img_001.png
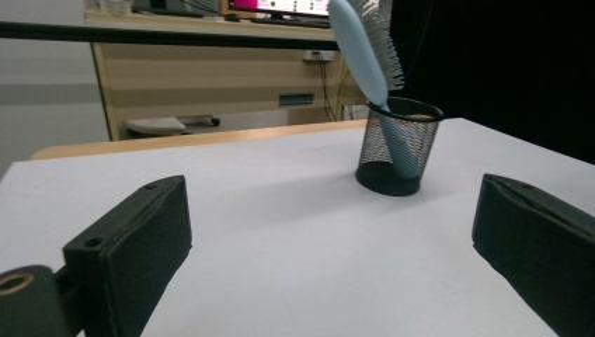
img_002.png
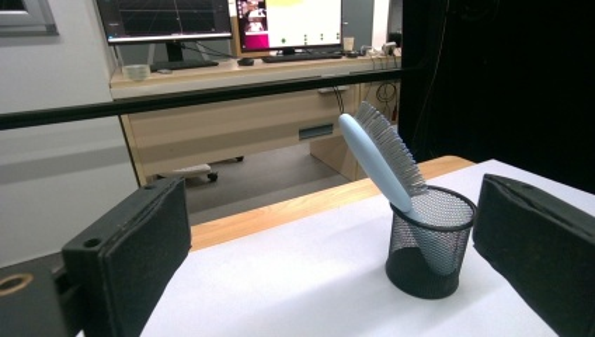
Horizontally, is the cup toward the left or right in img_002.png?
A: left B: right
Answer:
B
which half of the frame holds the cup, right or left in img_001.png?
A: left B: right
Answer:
B
